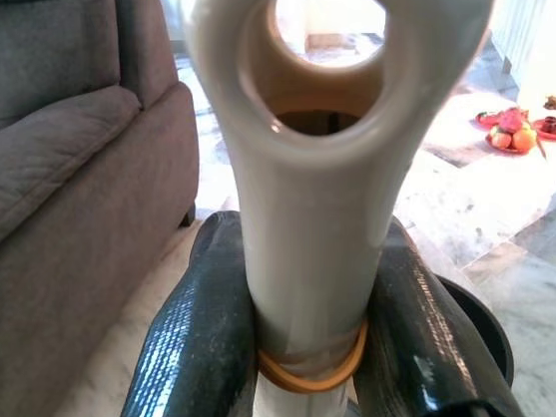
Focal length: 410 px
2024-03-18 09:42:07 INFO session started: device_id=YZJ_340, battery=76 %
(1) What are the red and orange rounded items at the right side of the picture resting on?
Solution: A red plate or tray
(2) does the surface at [501, 208] exceed 70 cm in distance from the camera
True or false?
Solution: true
(3) How far away from the viewer does the surface at [100, 29] sit, in cm? A rough figure will do.
Solution: 82
(4) For this photo, is the surface at [443, 227] or the surface at [465, 331] closer to the camera?
Solution: surface at [465, 331]
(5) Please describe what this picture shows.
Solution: A pale, tube-shaped object with a hole through its top and an orange band lower down is held between two dark gripper fingers, with grey-brown upholstered furniture on the left and a marble-patterned floor behind.
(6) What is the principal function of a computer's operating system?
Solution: It manages the computer's hardware and provides services on which other programs run.
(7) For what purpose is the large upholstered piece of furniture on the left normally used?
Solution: Sitting and resting
(8) Quick one: the surface at [143, 5] or the point @ [310, 164], which is farther out from the camera?
Solution: surface at [143, 5]
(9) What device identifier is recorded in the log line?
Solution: YZJ_340
